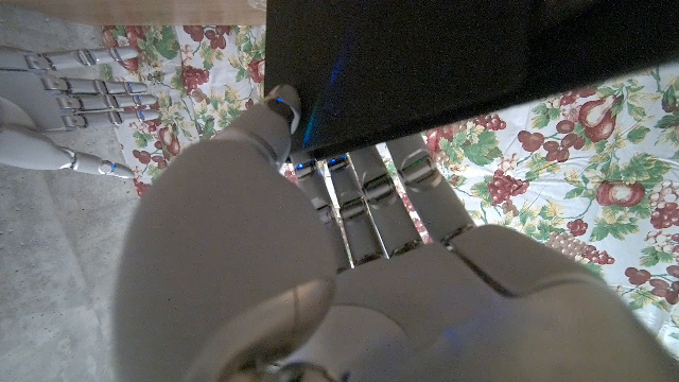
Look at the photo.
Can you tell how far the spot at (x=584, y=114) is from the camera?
21 inches
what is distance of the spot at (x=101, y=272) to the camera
32 inches
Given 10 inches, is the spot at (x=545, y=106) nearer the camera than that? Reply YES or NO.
NO
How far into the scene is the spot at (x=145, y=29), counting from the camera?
27 inches
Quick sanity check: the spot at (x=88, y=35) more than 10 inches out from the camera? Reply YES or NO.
YES
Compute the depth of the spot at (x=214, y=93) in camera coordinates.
28 inches
